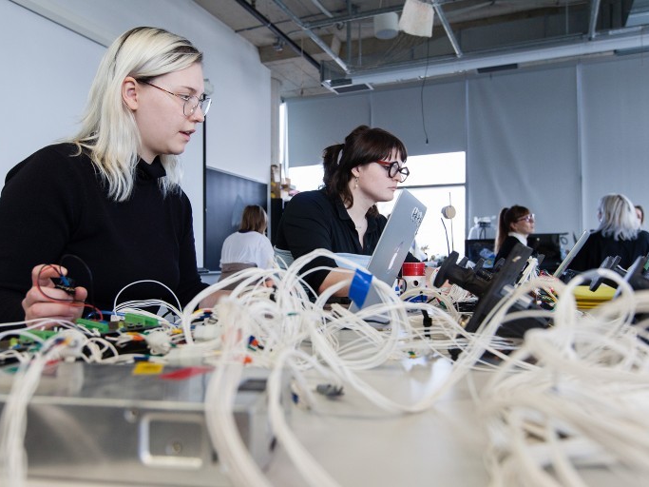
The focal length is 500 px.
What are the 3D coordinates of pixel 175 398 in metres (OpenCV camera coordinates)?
(-0.10, 0.10, 0.32)

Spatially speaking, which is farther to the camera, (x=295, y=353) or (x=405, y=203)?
(x=405, y=203)

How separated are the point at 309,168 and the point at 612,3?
367cm

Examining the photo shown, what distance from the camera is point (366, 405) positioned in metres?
0.46

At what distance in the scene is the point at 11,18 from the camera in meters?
2.78

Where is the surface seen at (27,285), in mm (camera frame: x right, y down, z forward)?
(-536, 76, 886)

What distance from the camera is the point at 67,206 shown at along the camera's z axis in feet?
3.23

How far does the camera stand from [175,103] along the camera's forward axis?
1150 millimetres

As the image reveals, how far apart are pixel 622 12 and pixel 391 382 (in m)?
4.81

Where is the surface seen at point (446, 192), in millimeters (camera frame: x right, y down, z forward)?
(1442, -603, 5960)

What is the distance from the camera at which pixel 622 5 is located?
13.8ft

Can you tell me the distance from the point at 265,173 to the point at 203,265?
1699mm

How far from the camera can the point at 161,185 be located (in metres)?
1.26

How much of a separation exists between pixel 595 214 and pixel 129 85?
5443 mm

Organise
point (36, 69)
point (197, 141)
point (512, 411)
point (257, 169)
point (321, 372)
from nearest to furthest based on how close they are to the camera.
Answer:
point (512, 411), point (321, 372), point (36, 69), point (197, 141), point (257, 169)

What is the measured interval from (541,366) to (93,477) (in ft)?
1.11

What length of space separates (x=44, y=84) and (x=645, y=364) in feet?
11.2

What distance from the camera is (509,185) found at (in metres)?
5.66

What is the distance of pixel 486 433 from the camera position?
364 mm

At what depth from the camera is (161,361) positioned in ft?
1.47

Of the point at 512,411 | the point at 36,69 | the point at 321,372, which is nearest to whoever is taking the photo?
the point at 512,411

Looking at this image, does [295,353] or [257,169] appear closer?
[295,353]
